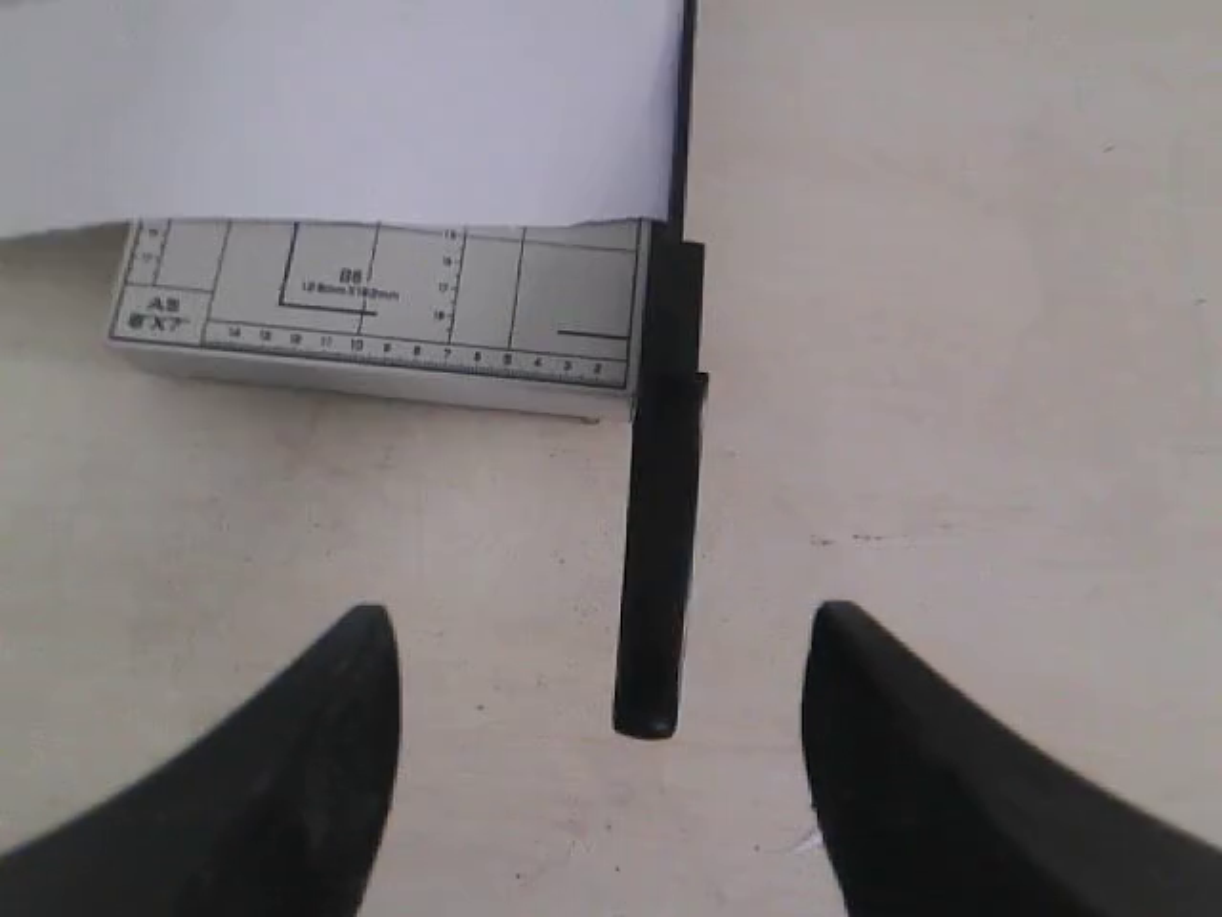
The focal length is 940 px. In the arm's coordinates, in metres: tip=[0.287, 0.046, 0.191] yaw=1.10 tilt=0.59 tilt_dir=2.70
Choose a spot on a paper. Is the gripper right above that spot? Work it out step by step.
Paper: at (489, 113)
Spot straight below the gripper: (602, 653)
Gap right in the picture ≈ -0.044 m
Gap up in the picture ≈ 0.188 m
Picture right, in the arm's axes = (cos(yaw), sin(yaw)) = (cos(1.10), sin(1.10)) = (0.454, 0.891)
Picture up, in the arm's axes = (-sin(yaw), cos(yaw)) = (-0.891, 0.454)
Move = gap right · picture right + gap up · picture up = -0.044 · (0.454, 0.891) + 0.188 · (-0.891, 0.454) = (-0.187, 0.046) m
Goal = tip + move = (0.287, 0.046) + (-0.187, 0.046) = (0.100, 0.092) m
Distance to move = √((-0.187)² + 0.046²) = 0.193 m
Lined up (within 0.02 m)? 0.193 ≥ 0.02, so no
